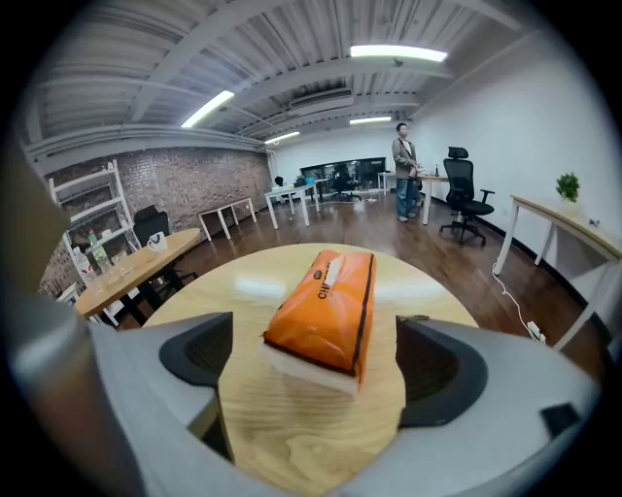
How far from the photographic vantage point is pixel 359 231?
220.5 cm

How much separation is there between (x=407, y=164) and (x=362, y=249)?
2.43 meters

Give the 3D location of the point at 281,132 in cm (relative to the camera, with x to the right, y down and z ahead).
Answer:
(-117.4, -425.5, 477.6)

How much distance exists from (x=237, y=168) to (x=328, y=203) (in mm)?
3192

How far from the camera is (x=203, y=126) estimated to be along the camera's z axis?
2.37 m

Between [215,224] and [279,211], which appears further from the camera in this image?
[279,211]

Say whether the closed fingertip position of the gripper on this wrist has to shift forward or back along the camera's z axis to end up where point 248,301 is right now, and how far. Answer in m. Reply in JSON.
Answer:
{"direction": "forward", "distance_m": 0.144}

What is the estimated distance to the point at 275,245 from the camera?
7.471ft

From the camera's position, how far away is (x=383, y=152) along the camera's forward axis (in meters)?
4.57

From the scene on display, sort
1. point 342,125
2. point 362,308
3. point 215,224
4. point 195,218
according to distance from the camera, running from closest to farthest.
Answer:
point 362,308 < point 195,218 < point 215,224 < point 342,125

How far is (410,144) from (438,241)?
165.4 cm

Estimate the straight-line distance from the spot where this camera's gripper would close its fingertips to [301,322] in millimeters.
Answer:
12

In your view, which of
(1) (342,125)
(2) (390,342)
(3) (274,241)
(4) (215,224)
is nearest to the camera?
(2) (390,342)

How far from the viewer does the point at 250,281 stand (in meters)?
0.31

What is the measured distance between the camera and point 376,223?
2.36 meters

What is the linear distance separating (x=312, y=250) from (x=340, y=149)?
5.77 metres

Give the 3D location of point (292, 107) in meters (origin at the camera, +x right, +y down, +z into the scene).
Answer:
(-0.463, -3.153, 2.652)

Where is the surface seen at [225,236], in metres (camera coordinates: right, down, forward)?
(-2.087, -0.179, 3.269)

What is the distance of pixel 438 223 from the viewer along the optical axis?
6.417ft

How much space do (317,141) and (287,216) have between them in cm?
341.9

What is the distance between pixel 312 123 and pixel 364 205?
12.168ft

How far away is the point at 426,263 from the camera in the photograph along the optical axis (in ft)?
4.04

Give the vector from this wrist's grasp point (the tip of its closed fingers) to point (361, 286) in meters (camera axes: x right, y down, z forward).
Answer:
(0.057, -0.008, 0.038)

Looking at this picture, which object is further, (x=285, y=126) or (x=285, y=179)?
(x=285, y=179)

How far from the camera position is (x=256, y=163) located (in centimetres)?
507.9

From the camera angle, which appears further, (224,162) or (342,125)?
(342,125)

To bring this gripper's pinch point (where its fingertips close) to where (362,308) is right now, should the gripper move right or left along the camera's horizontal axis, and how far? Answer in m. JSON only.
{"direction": "right", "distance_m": 0.051}
